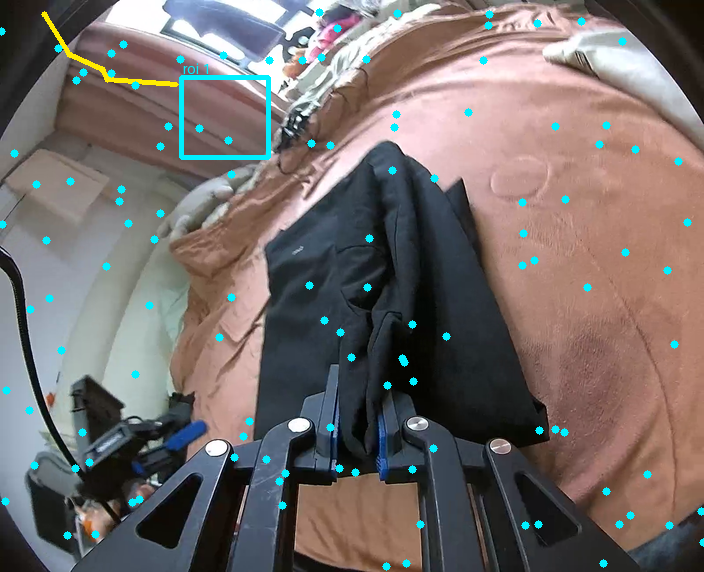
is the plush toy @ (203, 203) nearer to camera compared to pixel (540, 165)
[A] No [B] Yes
A
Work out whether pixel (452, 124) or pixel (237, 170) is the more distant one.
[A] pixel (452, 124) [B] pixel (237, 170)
B
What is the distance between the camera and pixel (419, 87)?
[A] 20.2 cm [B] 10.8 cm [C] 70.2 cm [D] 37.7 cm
D
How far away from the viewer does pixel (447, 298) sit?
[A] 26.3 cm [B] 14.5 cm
B
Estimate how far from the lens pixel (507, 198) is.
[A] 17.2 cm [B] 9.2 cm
A
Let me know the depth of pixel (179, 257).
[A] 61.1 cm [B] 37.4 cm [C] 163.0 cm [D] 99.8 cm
D
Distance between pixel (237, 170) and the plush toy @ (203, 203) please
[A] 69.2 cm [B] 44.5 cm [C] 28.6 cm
C
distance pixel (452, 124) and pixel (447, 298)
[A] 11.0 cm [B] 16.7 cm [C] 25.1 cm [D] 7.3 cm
C
